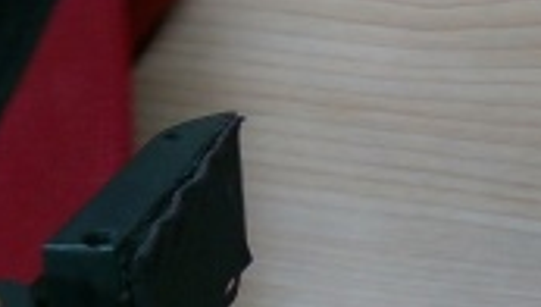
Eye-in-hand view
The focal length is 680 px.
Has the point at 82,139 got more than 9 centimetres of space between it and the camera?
Yes.

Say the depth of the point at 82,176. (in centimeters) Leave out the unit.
14.5

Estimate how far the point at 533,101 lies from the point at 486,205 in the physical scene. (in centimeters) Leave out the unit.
3.2

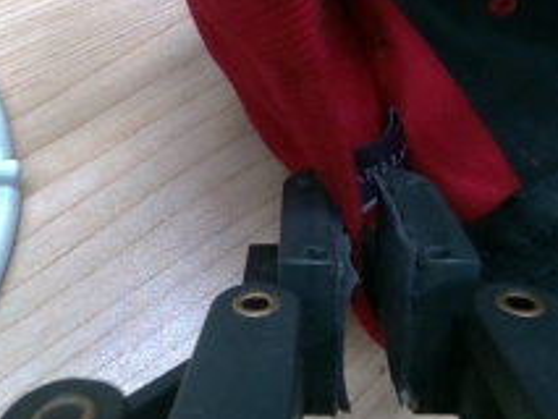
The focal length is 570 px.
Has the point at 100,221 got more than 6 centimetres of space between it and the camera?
Yes.

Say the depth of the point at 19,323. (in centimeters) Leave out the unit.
12.2

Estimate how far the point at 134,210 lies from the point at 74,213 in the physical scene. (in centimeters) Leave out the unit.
1.4

